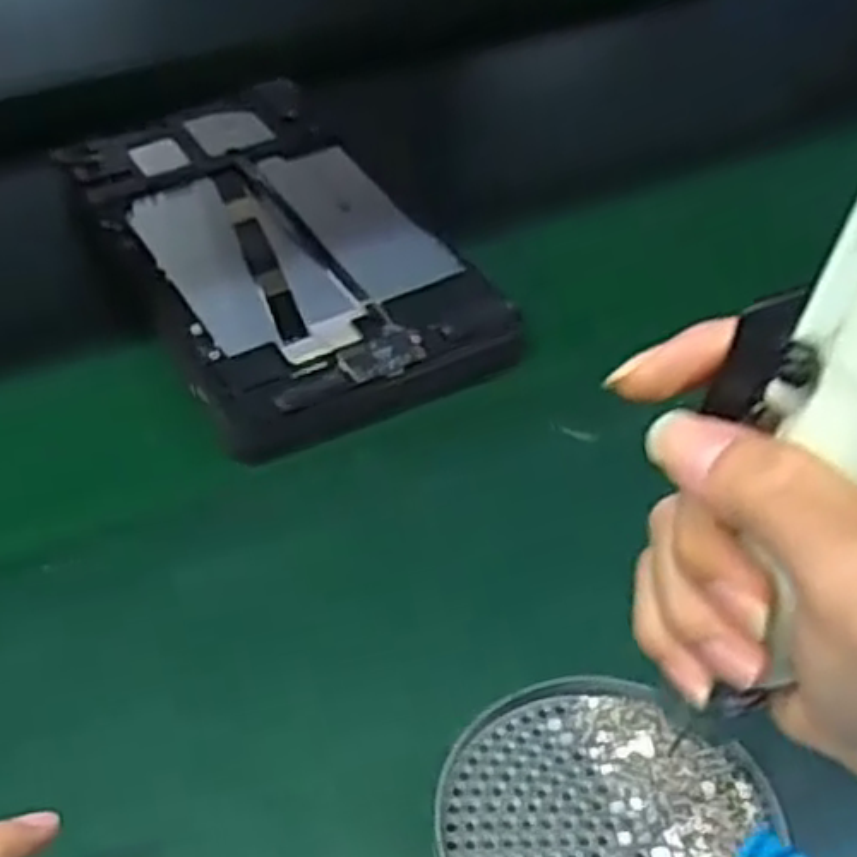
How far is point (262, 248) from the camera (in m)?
0.56
